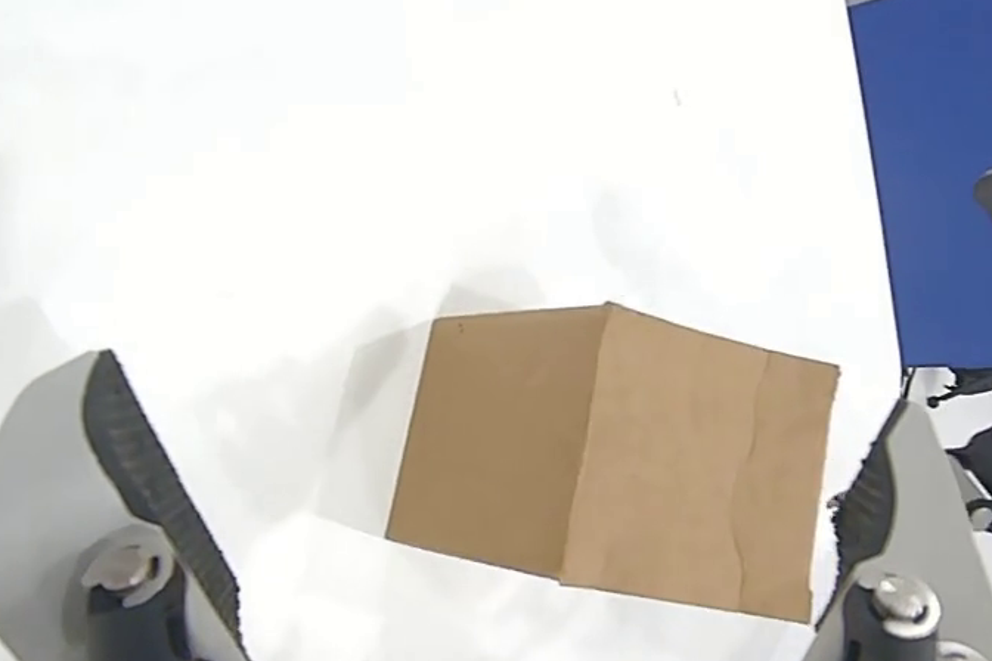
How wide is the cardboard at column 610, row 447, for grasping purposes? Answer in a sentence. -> A grasp on the cardboard at column 610, row 447 requires a jaw opening of about 7.9 centimeters.
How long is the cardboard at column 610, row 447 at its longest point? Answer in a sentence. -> Taking its longest dimension, the cardboard at column 610, row 447 measures about 14.0 centimeters.
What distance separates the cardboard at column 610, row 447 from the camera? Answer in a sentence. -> From the look of it, the cardboard at column 610, row 447 is 20.1 centimeters from the camera.
